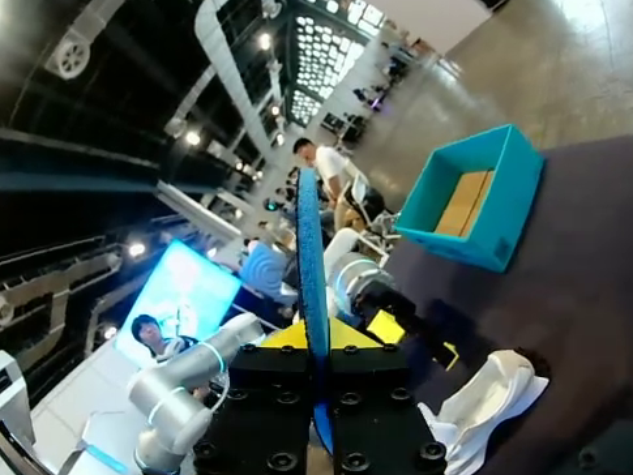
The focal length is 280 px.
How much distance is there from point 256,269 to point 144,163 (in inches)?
190.29

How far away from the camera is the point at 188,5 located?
11.847ft

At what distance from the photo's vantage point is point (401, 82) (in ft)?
20.748

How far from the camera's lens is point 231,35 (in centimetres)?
512.7

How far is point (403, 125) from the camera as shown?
4.930 m

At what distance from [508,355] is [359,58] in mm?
7800

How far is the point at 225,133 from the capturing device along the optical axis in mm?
7406

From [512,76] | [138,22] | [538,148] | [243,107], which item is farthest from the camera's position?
[243,107]

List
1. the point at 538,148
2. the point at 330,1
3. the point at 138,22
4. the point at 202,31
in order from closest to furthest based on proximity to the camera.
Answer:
the point at 538,148 → the point at 138,22 → the point at 202,31 → the point at 330,1

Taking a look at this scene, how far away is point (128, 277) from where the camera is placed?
5.904 m

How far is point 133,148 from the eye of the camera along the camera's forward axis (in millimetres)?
5090

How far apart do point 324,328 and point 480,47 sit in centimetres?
500.6

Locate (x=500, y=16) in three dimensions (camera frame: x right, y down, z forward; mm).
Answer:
(3125, -3664, 2677)

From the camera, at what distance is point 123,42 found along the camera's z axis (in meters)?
3.050

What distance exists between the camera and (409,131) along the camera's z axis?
14.826 feet

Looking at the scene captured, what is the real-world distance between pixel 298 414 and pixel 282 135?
26.368ft

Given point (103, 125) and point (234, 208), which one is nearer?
point (103, 125)

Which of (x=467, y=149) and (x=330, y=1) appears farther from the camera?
(x=330, y=1)

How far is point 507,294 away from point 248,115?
320.93 inches

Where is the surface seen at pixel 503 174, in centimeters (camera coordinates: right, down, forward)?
(37.8, -12.2, 45.3)

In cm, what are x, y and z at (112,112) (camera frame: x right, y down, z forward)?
(-410.8, -239.1, 395.4)

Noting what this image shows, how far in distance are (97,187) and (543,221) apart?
22.497 ft

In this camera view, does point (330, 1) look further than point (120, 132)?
Yes
